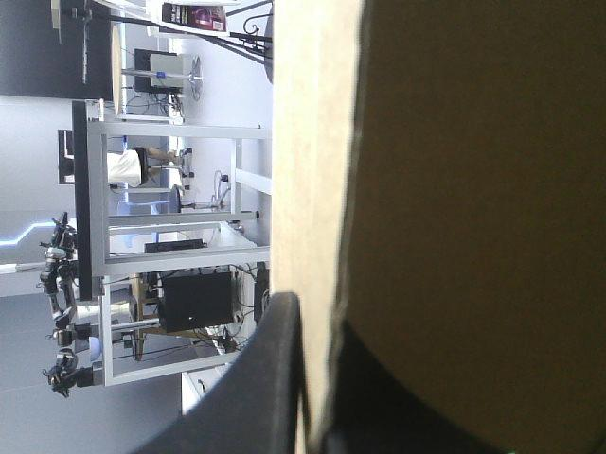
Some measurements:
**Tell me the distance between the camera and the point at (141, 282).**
28.2 inches.

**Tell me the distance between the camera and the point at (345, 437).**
2.4 inches.

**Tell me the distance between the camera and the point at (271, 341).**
3.6 inches.

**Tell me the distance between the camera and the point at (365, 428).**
2.5 inches.

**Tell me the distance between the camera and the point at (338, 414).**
2.6 inches.

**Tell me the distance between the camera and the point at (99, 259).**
25.0 inches.

